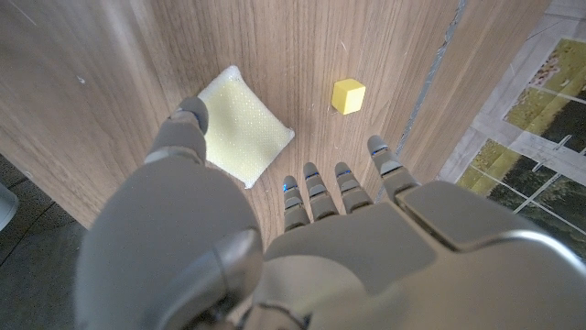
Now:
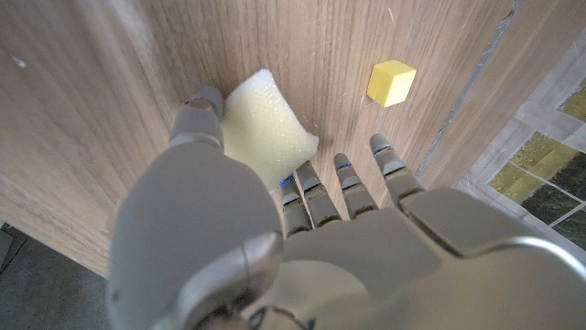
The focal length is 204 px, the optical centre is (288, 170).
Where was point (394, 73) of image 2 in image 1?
[347, 89]
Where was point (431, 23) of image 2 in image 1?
[378, 51]
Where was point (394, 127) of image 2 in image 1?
[359, 132]
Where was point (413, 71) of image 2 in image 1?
[363, 87]
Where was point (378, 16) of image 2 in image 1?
[333, 47]
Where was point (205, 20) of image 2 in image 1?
[205, 52]
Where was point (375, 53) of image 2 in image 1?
[335, 74]
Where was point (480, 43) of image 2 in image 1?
[423, 66]
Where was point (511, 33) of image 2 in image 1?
[449, 58]
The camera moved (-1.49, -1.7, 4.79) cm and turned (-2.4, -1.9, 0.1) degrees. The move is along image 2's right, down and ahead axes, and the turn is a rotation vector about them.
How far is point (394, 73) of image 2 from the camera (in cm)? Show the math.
Same point in image 1: (347, 89)
Lens distortion: small, but non-square pixels can throw off triangulation
Estimated depth: about 16.9 cm
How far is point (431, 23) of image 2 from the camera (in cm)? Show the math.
Same point in image 1: (378, 51)
Lens distortion: small, but non-square pixels can throw off triangulation
Estimated depth: about 18.1 cm
